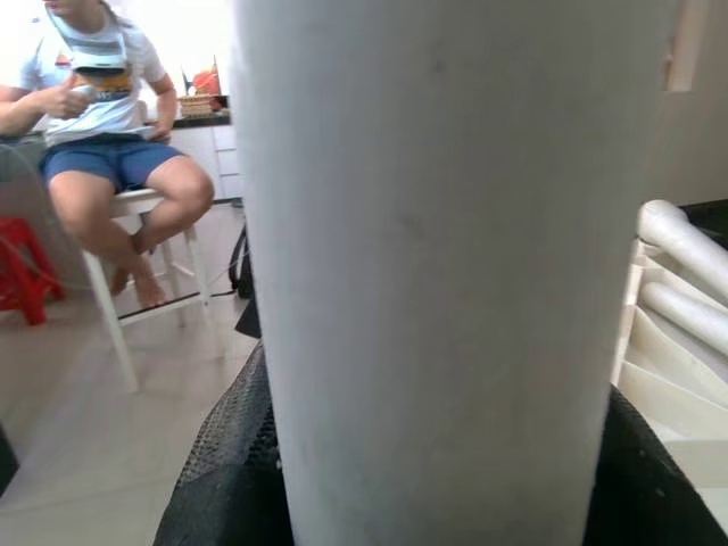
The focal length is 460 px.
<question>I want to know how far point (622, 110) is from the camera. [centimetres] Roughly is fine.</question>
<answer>4 cm</answer>
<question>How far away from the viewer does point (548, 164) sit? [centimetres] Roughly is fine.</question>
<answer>4 cm</answer>
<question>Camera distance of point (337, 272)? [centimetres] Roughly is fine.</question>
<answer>5 cm</answer>
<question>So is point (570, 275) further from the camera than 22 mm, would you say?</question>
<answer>yes</answer>
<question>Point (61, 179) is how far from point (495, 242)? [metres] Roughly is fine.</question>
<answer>1.27 m</answer>
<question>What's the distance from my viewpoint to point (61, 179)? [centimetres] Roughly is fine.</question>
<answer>107 cm</answer>
